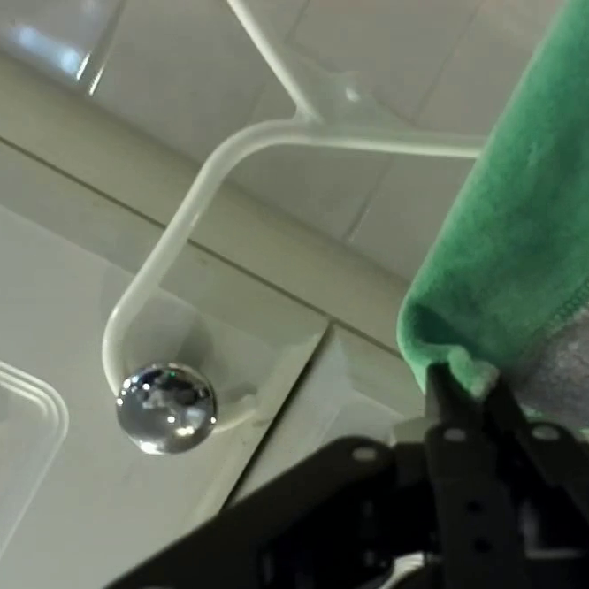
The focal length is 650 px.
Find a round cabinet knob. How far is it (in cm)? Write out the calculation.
Position in the image: (164, 403)
Endpoints: (116, 411), (216, 405)
Apparent size = sqrt((216 - 116)^2 + (411 - 405)^2) = 100 px
Physical size ≈ 3.1 cm
Distance = focal length * physical size / apparent size = 650 * 3.1 / 100 = 20.1 cm
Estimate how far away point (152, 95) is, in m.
0.470
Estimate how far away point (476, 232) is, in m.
0.154
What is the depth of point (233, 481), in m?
0.239
